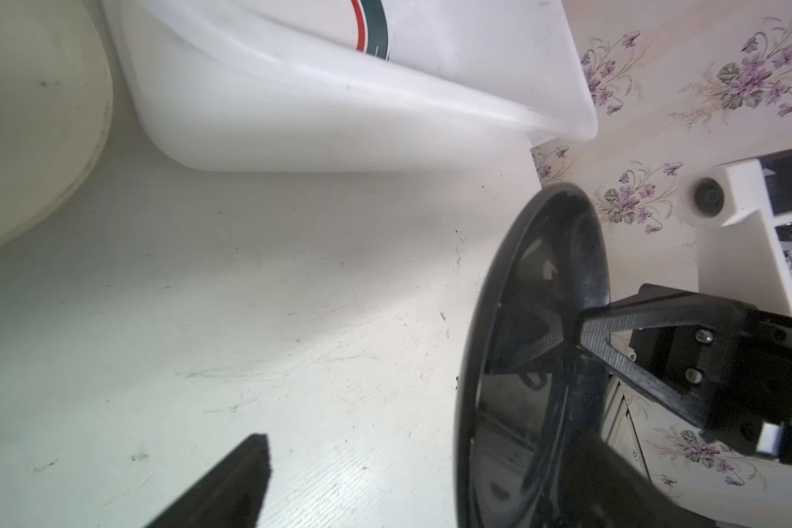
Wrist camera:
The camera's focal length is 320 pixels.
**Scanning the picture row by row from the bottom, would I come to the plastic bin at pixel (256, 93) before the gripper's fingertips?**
no

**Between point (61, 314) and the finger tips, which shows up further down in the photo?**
the finger tips

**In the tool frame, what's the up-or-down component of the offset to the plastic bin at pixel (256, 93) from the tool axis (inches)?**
up by 4 in

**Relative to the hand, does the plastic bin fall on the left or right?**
left

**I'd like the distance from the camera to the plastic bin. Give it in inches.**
5 in

